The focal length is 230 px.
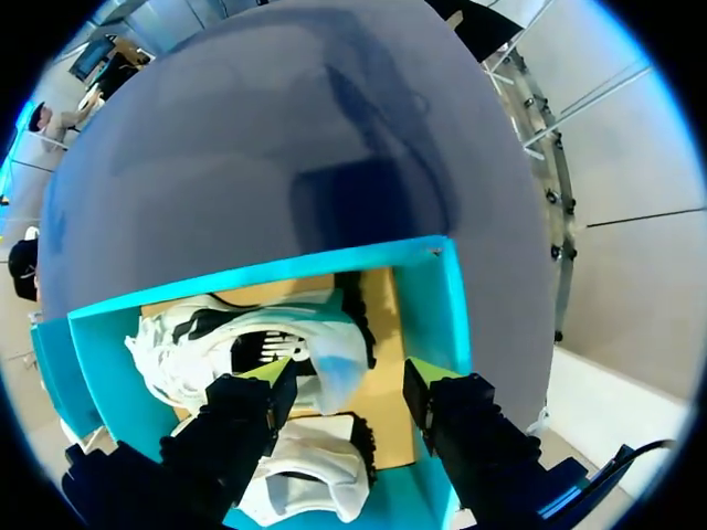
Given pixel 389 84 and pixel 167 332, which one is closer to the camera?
pixel 167 332

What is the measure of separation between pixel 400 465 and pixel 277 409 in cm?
28.3

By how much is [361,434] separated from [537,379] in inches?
10.89

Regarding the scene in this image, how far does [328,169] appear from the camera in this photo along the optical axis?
0.240 m

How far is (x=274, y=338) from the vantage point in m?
0.193

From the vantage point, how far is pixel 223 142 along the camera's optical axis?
0.239 m

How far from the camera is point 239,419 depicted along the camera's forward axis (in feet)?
0.205

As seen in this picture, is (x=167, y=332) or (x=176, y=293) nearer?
(x=176, y=293)

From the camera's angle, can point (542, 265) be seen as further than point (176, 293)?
Yes

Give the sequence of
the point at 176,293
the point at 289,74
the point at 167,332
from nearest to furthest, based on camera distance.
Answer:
1. the point at 176,293
2. the point at 167,332
3. the point at 289,74

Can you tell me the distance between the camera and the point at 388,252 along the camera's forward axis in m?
0.100

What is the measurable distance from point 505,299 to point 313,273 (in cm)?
25.2

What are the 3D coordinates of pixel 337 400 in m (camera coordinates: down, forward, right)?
(0.074, 0.119, -0.008)

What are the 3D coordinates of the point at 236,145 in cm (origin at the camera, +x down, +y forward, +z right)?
(-15.9, 23.9, -14.4)

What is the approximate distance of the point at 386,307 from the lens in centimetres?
23.6

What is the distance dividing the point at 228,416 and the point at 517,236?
0.324 m

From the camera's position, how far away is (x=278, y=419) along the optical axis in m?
0.081

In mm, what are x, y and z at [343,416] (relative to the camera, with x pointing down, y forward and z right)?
(167, 230, -10)

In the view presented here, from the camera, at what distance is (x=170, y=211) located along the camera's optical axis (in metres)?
0.240

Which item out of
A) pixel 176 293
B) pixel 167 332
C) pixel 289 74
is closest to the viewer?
pixel 176 293

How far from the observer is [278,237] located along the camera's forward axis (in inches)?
9.46

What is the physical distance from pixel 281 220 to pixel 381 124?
16.5 centimetres

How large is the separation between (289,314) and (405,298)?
0.320ft
